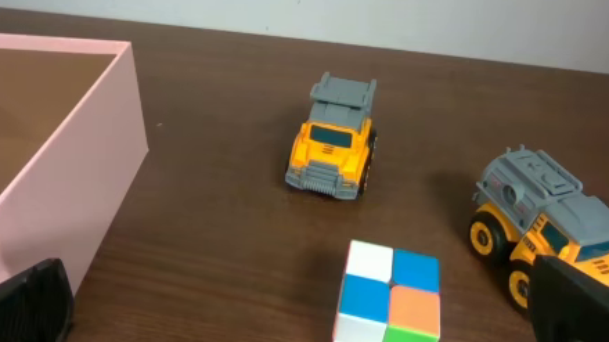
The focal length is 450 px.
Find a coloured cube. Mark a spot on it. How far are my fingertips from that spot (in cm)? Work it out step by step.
Where the fingertips would meet: at (287, 283), depth ≈ 9.5 cm
Coloured cube: at (385, 334), depth ≈ 22.0 cm
Ahead = object depth − fingertip depth = 22.0 − 9.5 = 12.5 cm
Right of the fingertips ≈ 4.8 cm
Down from the fingertips ≈ 7.1 cm
Total distance = √(ahead² + right² + down²) = √(12.5² + 4.8² + 7.1²) = 15.2 cm
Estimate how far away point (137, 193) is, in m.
0.354
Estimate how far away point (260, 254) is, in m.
0.311
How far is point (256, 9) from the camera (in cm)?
61.2
